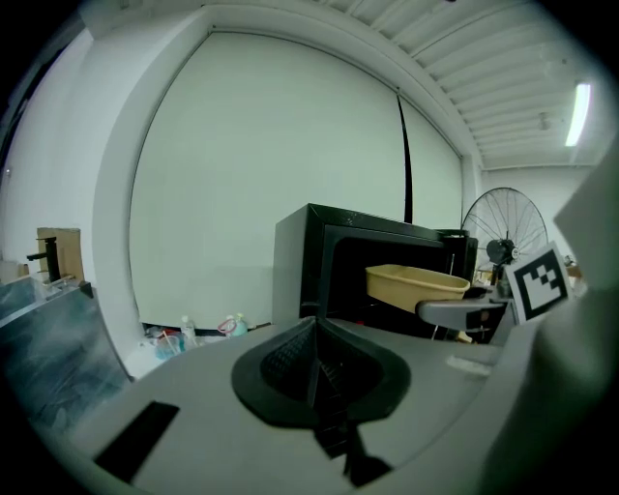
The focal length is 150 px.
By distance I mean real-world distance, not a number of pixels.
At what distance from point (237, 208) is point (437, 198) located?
1753mm

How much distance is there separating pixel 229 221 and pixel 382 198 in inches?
36.01

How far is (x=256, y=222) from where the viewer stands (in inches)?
25.17

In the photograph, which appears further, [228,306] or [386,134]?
[386,134]

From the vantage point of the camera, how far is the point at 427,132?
43.42 inches

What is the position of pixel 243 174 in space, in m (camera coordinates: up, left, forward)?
(0.332, 0.313, 0.594)

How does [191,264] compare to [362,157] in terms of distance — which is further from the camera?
[362,157]

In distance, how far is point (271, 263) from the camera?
0.677 metres

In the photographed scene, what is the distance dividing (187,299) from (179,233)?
1.027 ft

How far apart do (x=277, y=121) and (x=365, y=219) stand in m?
0.802

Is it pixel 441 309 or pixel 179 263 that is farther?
pixel 179 263

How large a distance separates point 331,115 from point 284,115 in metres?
0.297

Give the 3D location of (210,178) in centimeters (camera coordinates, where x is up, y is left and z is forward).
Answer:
(30.8, 45.4, 54.4)

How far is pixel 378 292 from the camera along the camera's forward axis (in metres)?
0.219

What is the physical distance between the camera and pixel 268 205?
0.650 metres

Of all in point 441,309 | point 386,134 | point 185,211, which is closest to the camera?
point 441,309

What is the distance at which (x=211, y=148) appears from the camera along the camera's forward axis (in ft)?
1.722

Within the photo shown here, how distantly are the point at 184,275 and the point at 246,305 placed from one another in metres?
0.330

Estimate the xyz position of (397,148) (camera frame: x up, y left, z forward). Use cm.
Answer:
(78.0, -68.5, 92.6)

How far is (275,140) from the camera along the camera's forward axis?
62.3 cm

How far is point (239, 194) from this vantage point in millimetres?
599

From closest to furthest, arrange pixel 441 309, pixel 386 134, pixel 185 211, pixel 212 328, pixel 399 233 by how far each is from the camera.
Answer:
pixel 441 309
pixel 399 233
pixel 185 211
pixel 212 328
pixel 386 134

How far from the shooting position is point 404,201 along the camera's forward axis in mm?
982
